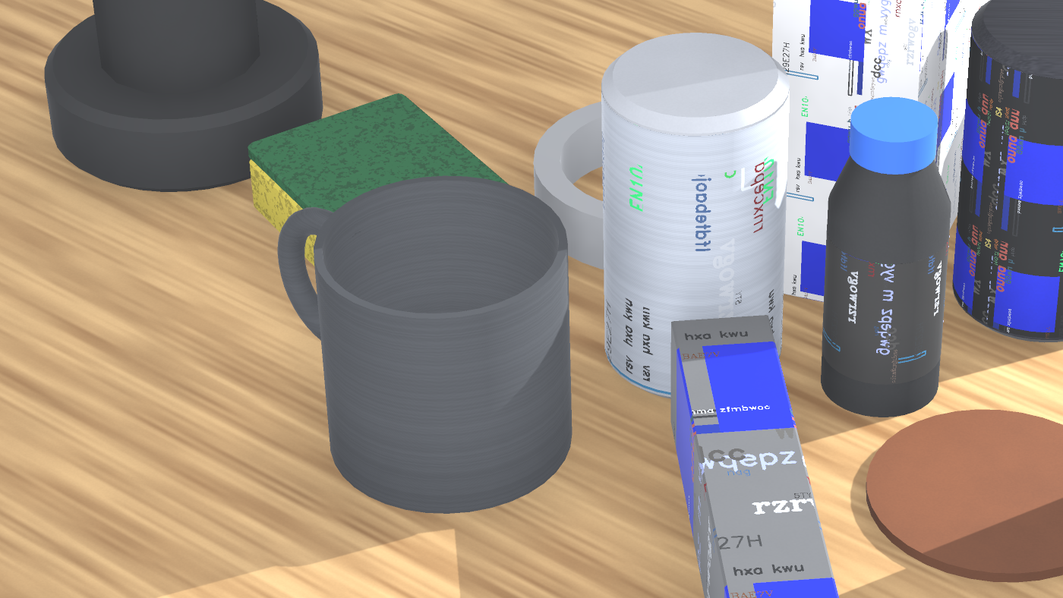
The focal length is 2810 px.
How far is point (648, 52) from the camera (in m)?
0.997
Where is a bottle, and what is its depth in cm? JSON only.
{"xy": [886, 263], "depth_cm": 98.2}
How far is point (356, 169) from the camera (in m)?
1.109
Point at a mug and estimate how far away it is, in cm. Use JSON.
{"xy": [446, 373], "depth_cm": 94.7}
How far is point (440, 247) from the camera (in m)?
1.020
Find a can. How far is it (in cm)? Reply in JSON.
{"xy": [690, 194], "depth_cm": 97.4}
